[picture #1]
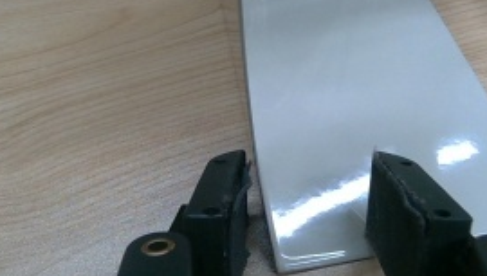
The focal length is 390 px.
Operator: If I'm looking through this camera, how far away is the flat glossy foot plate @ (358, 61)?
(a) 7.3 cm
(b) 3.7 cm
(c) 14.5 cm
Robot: (c)
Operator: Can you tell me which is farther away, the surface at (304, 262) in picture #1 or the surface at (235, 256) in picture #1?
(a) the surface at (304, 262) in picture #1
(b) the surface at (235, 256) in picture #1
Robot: (a)
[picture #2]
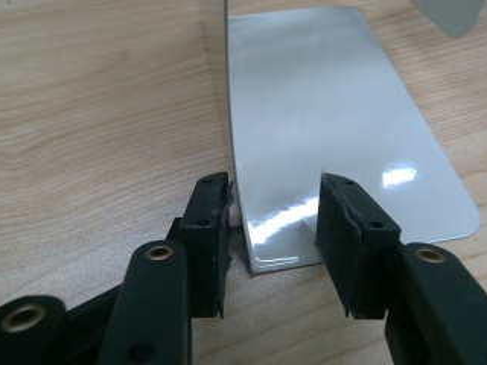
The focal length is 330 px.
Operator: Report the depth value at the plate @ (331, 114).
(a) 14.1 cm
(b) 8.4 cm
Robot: (a)
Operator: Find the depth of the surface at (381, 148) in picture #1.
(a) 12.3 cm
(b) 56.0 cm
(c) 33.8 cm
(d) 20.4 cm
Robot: (a)
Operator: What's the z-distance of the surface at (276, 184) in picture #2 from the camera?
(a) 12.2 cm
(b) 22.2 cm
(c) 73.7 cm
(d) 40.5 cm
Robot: (a)
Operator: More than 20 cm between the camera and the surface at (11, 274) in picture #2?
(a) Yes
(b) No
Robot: (b)
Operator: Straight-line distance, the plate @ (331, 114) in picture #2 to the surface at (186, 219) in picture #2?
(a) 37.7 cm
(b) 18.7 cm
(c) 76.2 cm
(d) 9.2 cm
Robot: (d)
